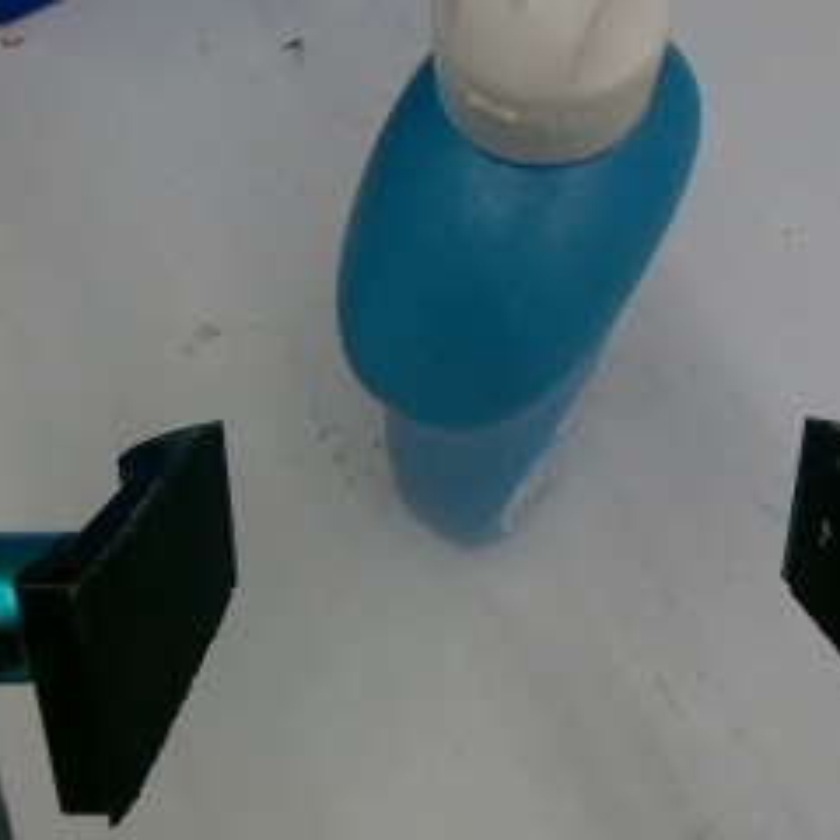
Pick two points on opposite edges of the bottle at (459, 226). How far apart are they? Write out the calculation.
Actual size: about 4.8 cm
Opposite edges: (362, 185), (626, 298)
Apparent size = sqrt((626 - 362)^2 + (298 - 185)^2) = 287 px
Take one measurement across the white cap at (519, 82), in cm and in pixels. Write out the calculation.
Actual size: about 3.0 cm
Opposite edges: (439, 82), (652, 82)
Apparent size = 652 - 439 = 213 px
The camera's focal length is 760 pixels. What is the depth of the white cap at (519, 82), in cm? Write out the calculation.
Distance from the camera = focal length * actual size / apparent size = 760 * 3.0 / 213 = 10.7 cm
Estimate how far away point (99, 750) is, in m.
0.068
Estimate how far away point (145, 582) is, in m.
0.077
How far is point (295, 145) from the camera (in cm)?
32.5
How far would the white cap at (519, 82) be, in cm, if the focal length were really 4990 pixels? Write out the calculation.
Distance from the camera = focal length * actual size / apparent size = 4990 * 3.0 / 213 = 70.3 cm
